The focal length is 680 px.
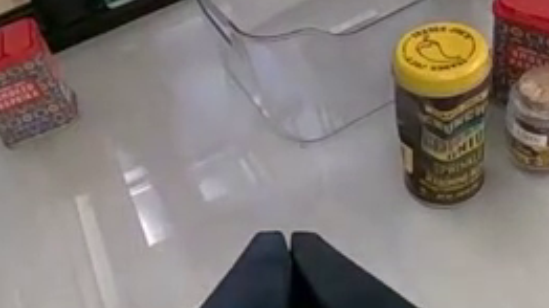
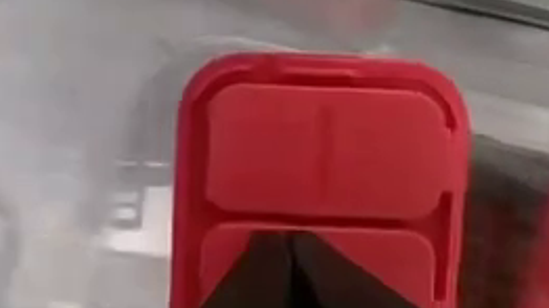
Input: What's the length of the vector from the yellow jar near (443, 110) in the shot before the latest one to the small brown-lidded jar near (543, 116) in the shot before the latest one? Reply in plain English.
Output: Straight-line distance, the yellow jar near (443, 110) in the shot before the latest one to the small brown-lidded jar near (543, 116) in the shot before the latest one: 7.1 cm.
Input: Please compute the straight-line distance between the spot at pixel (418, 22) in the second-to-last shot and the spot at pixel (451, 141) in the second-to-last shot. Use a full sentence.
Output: The segment joining the spot at pixel (418, 22) in the second-to-last shot and the spot at pixel (451, 141) in the second-to-last shot has a length of 9.7 cm.
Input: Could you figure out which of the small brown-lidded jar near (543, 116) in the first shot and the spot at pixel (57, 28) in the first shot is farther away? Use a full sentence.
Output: Of the two, the small brown-lidded jar near (543, 116) in the first shot and the spot at pixel (57, 28) in the first shot, the farther is the spot at pixel (57, 28) in the first shot.
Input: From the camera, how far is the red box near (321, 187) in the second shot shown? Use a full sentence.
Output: Measured from the camera, the red box near (321, 187) in the second shot shown is 11.3 cm away.
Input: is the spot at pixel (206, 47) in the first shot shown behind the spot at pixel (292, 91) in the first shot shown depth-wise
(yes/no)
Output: Yes
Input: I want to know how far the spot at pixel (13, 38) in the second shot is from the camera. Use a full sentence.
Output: In camera coordinates, the spot at pixel (13, 38) in the second shot has a depth of 18.3 cm.
